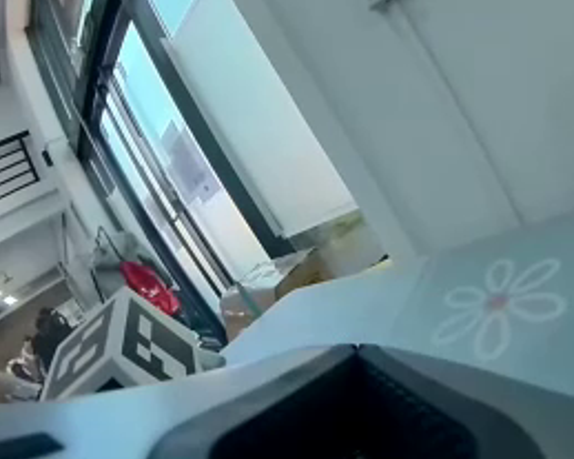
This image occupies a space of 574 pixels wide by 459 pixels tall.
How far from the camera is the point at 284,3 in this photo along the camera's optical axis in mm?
732

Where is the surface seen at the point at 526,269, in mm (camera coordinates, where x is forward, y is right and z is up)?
(310, 259, -51)

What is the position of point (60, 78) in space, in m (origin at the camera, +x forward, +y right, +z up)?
(3.022, -2.355, 1.420)

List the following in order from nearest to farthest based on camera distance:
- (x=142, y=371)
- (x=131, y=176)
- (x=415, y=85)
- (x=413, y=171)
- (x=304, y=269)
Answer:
(x=142, y=371) < (x=415, y=85) < (x=413, y=171) < (x=304, y=269) < (x=131, y=176)

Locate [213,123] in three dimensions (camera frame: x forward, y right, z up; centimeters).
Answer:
(169.1, -38.7, 53.5)

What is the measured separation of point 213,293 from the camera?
9.124ft

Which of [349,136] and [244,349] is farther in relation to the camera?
[349,136]

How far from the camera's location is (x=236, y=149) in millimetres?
1674

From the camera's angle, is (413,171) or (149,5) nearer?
(413,171)

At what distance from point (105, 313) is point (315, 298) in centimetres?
53.7

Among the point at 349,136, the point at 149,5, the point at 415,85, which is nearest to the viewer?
the point at 415,85

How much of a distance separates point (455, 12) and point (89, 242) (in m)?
4.178

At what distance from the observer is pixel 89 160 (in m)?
3.408

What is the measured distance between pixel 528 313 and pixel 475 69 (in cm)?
48.8

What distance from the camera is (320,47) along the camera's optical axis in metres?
0.730

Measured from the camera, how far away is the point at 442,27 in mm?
523

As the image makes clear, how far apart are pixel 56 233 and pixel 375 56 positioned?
512.4 centimetres

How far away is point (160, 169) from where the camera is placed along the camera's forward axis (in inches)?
90.03

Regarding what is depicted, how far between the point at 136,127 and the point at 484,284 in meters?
2.414

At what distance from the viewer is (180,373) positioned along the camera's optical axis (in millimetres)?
179

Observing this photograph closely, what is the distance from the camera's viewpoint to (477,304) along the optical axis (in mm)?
322

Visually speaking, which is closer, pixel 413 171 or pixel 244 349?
pixel 244 349

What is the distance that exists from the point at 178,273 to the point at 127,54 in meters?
1.789
